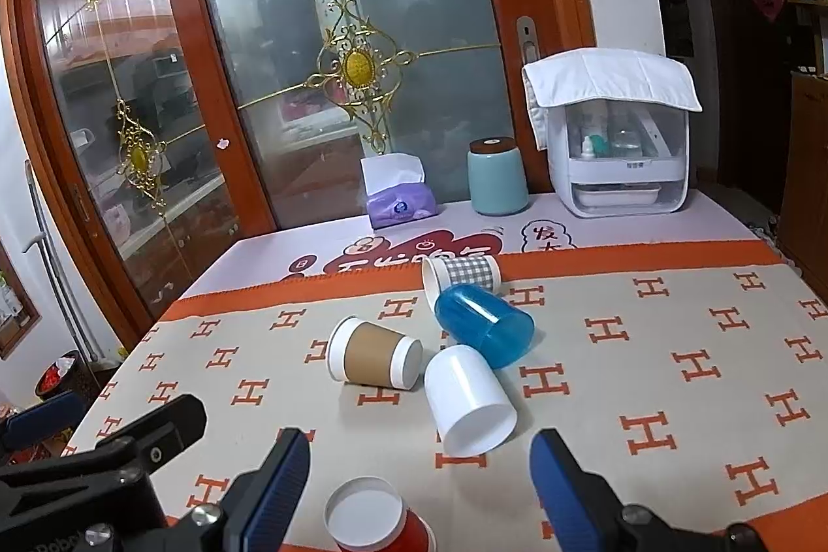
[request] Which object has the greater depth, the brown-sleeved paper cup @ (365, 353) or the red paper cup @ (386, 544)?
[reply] The brown-sleeved paper cup
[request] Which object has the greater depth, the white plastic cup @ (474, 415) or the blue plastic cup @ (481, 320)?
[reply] The blue plastic cup
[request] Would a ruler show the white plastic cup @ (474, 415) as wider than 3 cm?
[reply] Yes
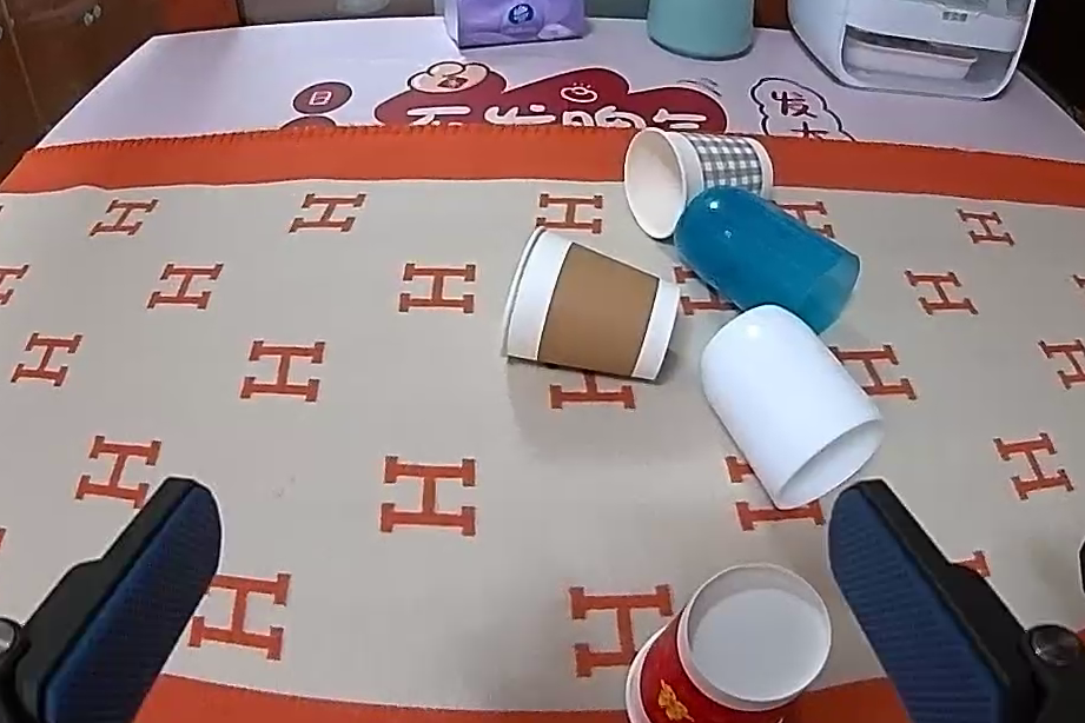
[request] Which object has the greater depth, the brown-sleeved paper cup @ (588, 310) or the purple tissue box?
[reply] The purple tissue box
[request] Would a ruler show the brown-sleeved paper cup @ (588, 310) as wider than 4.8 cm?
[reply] Yes
